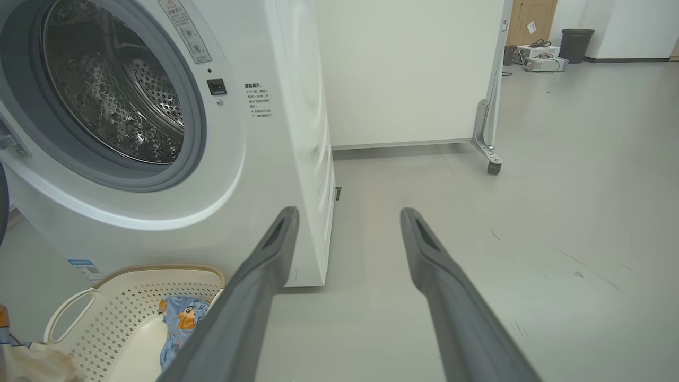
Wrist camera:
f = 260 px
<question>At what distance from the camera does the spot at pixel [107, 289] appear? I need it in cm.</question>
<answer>about 48.8 cm</answer>
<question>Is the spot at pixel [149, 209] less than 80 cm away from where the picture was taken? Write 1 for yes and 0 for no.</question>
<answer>1</answer>
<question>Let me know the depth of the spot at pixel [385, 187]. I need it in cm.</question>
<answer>about 90.3 cm</answer>
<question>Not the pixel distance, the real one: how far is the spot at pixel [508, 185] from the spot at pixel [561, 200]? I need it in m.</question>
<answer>about 0.147 m</answer>
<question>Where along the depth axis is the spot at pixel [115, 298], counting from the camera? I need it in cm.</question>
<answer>about 50.1 cm</answer>
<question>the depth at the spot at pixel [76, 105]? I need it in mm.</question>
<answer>about 425 mm</answer>
